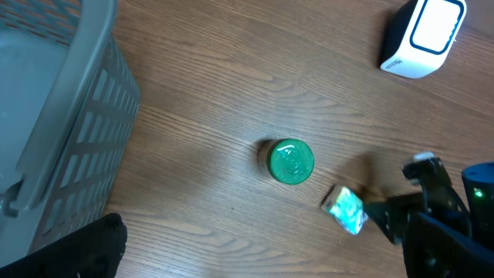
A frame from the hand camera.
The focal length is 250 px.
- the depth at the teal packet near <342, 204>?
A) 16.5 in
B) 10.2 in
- A)
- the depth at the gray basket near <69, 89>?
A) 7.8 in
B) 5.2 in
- B)
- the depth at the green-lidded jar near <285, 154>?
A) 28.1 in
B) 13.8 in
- B)
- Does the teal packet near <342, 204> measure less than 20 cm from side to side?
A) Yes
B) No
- A)
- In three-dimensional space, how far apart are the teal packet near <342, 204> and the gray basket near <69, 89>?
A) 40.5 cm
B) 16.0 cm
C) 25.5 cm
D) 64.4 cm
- A)
